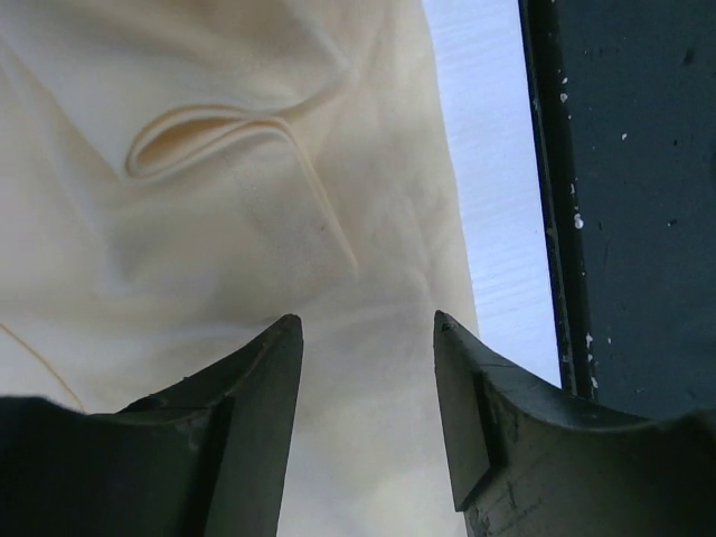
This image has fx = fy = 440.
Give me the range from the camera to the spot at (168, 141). Close to 13.2 centimetres.
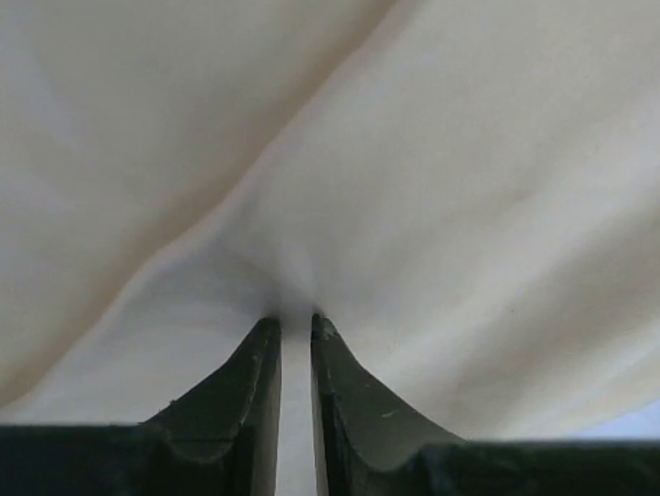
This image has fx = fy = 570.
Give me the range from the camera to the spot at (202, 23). Close to 10.0 centimetres.
